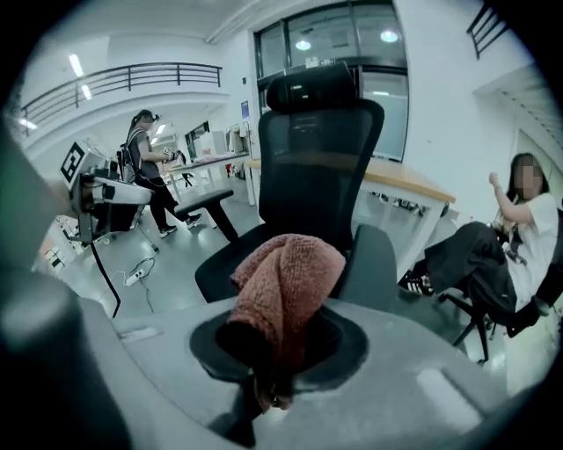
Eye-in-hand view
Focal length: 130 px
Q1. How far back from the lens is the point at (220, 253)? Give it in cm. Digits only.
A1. 56.1

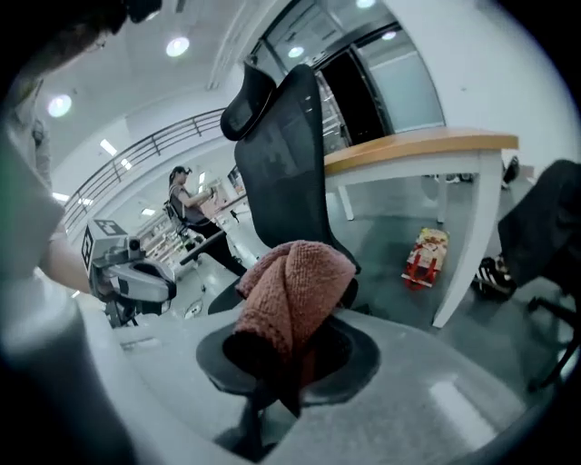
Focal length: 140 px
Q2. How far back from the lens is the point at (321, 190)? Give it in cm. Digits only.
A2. 29.4

